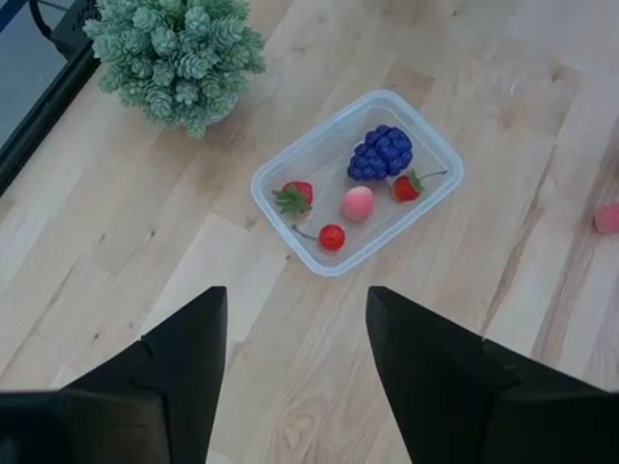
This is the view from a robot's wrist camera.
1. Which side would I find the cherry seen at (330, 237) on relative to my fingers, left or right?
Right.
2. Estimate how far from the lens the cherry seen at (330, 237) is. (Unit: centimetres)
About 39.2 cm.
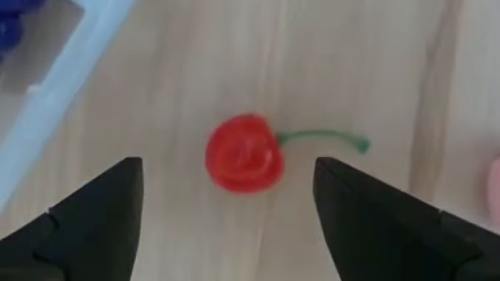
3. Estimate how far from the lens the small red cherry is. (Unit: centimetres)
About 13.3 cm.
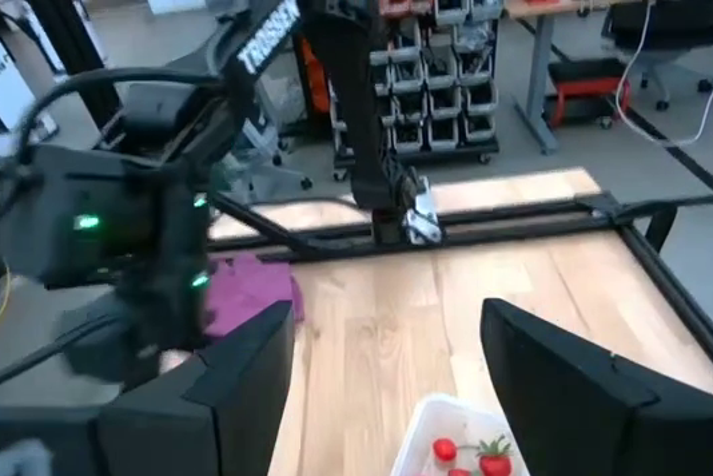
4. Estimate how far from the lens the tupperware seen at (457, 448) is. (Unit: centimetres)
About 47.6 cm.
